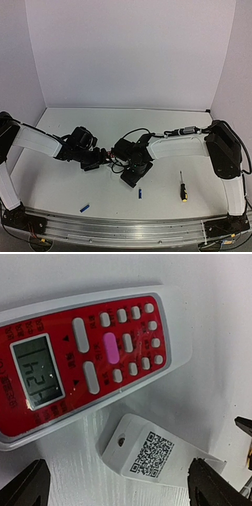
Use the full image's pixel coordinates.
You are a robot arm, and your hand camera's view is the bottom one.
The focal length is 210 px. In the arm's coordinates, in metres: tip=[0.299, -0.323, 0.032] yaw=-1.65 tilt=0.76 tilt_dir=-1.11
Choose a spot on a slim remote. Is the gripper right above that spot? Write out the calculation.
Slim remote: at (148, 452)
Going straight down, the gripper lands at: (90, 454)
Offset right in the picture ≈ 0.024 m
Offset up in the picture ≈ 0.003 m
Picture right, in the arm's axes = (cos(yaw), sin(yaw)) = (cos(-1.65), sin(-1.65)) = (-0.079, -0.997)
Picture up, in the arm's axes = (-sin(yaw), cos(yaw)) = (0.997, -0.079)
Move = offset right * picture right + offset up * picture up = 0.024 * (-0.079, -0.997) + 0.003 * (0.997, -0.079) = (0.001, -0.024) m
Target = tip + move = (0.299, -0.323) + (0.001, -0.024) = (0.300, -0.347) m
Length of the move = sqrt(0.001^2 + (-0.024)^2) = 0.024 m
Lined up (within 0.02 m)? 0.024 >= 0.02, so no
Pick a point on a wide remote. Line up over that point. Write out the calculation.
Wide remote: at (69, 364)
Going straight down, the gripper lands at: (90, 454)
Offset right in the picture ≈ -0.018 m
Offset up in the picture ≈ 0.055 m
Picture right, in the arm's axes = (cos(yaw), sin(yaw)) = (cos(-1.65), sin(-1.65)) = (-0.079, -0.997)
Picture up, in the arm's axes = (-sin(yaw), cos(yaw)) = (0.997, -0.079)
Move = offset right * picture right + offset up * picture up = -0.018 * (-0.079, -0.997) + 0.055 * (0.997, -0.079) = (0.056, 0.014) m
Target = tip + move = (0.299, -0.323) + (0.056, 0.014) = (0.355, -0.309) m
Length of the move = sqrt(0.056^2 + 0.014^2) = 0.058 m
Lined up before the move (within 0.02 m)? 0.058 >= 0.02, so no
